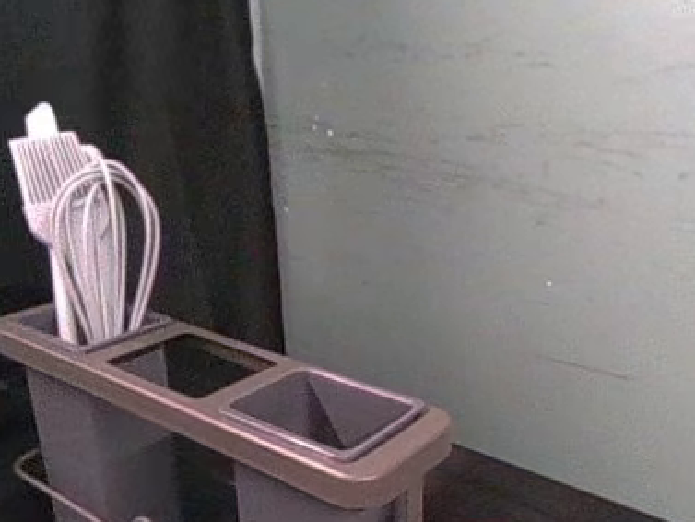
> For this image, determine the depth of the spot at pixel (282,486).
26.9 cm
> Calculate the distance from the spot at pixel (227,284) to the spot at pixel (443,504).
62.6 cm
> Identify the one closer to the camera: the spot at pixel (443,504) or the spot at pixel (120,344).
the spot at pixel (120,344)
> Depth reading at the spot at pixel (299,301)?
106.6 cm
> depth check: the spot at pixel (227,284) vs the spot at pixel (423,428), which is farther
the spot at pixel (227,284)
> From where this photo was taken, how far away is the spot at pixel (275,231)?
106.2 cm
